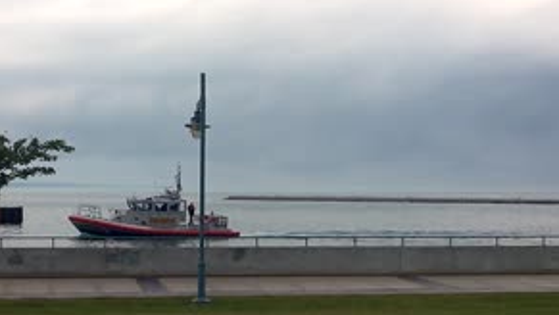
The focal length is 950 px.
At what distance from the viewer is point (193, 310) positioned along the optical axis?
2363cm

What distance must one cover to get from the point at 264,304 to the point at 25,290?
26.0ft

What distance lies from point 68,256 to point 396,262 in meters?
11.9

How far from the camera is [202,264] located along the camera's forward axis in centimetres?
2608

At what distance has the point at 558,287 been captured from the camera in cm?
3122

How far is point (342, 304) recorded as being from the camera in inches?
982

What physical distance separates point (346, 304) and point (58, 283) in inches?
424

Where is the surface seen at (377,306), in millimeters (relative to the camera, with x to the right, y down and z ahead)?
(2441, 3757, 24376)

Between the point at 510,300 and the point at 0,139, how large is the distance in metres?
14.2

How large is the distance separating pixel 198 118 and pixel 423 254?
1269 cm

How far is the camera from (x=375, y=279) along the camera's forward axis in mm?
33259

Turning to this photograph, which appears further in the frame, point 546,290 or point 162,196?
point 162,196

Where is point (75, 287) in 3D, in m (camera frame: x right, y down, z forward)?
(-6.44, 4.12, 29.66)

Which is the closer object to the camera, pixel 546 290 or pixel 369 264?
pixel 546 290

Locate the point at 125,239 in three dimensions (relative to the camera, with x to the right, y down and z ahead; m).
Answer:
(-12.61, 6.72, 77.46)

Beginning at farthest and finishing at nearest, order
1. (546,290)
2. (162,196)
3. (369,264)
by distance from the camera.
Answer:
(162,196) → (369,264) → (546,290)

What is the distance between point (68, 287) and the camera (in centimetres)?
2964

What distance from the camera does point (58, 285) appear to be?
99.1 ft

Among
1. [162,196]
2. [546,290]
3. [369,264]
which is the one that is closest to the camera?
[546,290]

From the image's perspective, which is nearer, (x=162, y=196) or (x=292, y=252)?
(x=292, y=252)

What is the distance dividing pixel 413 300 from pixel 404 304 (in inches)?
48.5

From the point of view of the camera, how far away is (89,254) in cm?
3363

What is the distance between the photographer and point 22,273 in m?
32.4
